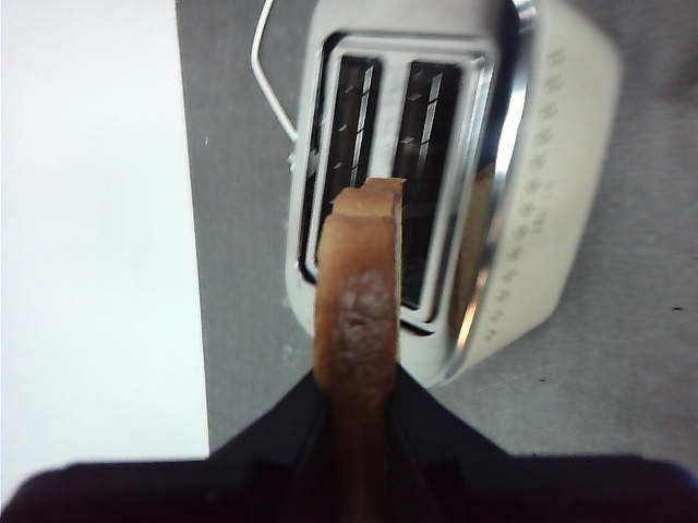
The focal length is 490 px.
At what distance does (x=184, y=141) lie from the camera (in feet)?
2.33

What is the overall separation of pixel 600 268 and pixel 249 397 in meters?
0.55

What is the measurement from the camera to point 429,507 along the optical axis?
0.07 m

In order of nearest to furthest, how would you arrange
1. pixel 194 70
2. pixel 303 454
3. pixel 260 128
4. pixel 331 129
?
pixel 303 454 → pixel 331 129 → pixel 260 128 → pixel 194 70

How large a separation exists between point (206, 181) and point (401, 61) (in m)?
0.49

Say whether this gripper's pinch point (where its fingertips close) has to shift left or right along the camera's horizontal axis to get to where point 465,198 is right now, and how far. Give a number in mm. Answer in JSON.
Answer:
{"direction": "right", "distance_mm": 56}

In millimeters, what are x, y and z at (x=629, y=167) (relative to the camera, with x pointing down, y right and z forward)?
(-71, 203, 372)

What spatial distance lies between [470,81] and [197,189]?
556 millimetres

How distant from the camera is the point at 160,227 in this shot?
2.351ft

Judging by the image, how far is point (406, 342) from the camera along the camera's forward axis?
304mm

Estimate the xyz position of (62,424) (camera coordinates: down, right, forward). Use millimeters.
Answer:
(219, -398, 672)

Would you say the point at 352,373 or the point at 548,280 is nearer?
the point at 352,373

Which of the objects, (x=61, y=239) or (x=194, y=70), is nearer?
(x=61, y=239)

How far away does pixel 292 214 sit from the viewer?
354 mm

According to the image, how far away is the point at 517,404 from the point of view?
0.46 meters

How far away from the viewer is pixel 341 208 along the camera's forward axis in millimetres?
112

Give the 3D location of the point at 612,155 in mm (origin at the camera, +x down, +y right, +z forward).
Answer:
(-82, 194, 379)

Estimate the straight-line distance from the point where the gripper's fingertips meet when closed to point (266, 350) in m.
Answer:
0.61

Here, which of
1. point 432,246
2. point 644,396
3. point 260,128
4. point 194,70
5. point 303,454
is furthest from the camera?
point 194,70

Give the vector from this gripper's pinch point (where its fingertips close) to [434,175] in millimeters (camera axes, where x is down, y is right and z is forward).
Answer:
(-80, 44, 163)

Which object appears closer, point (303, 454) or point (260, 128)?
point (303, 454)

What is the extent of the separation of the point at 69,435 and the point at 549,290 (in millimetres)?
655

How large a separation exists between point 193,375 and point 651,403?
65.0cm

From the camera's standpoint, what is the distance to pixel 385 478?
0.339ft

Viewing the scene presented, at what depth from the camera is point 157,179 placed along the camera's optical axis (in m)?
0.70

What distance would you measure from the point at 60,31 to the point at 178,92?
0.15 metres

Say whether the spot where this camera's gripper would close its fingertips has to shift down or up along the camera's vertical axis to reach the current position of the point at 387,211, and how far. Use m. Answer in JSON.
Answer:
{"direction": "up", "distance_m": 0.041}
